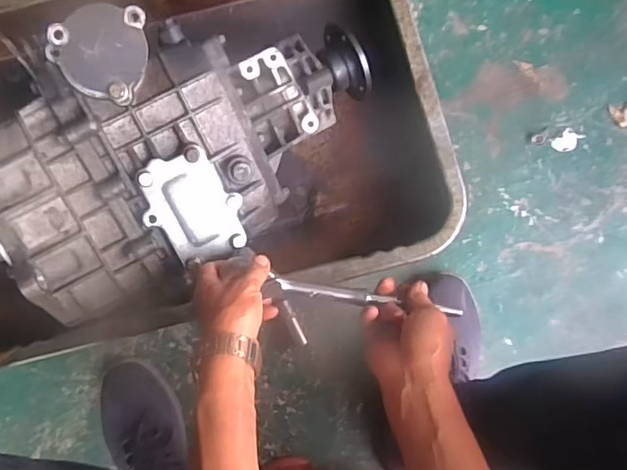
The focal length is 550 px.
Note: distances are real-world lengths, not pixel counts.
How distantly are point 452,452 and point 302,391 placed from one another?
0.325 m

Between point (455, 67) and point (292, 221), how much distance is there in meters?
0.315

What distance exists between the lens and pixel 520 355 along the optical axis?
746 mm

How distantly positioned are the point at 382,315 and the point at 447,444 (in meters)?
0.135

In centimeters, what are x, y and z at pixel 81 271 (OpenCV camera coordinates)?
(-25.0, 4.0, 57.4)

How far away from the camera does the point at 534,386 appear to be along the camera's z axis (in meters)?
0.539

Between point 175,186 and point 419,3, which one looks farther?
point 419,3

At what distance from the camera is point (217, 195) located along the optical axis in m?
0.576

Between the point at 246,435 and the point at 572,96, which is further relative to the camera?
the point at 572,96

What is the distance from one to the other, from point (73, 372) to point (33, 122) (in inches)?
13.26

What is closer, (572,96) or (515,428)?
(515,428)

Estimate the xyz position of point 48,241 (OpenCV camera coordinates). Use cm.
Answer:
(-27.8, 0.6, 55.6)

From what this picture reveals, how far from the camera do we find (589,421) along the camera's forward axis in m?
0.492

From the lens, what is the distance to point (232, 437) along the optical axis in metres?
0.396

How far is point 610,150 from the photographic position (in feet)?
2.551

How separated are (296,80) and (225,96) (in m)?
0.089

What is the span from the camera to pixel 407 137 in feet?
2.290

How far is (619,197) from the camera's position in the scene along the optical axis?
0.774 meters

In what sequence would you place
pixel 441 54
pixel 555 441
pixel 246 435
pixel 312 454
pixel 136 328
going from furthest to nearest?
1. pixel 441 54
2. pixel 312 454
3. pixel 136 328
4. pixel 555 441
5. pixel 246 435

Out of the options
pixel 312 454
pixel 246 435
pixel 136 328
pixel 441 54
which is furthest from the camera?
pixel 441 54

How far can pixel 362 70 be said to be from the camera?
0.639m

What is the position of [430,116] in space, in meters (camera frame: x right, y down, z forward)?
(0.136, -0.139, 0.651)

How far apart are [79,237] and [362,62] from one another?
368 mm
